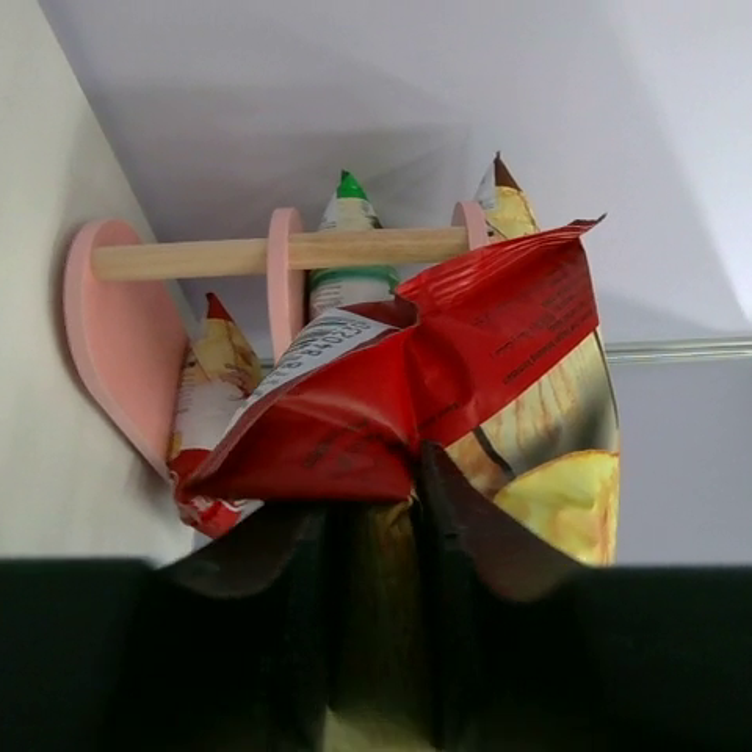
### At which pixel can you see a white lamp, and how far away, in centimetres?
no white lamp in view

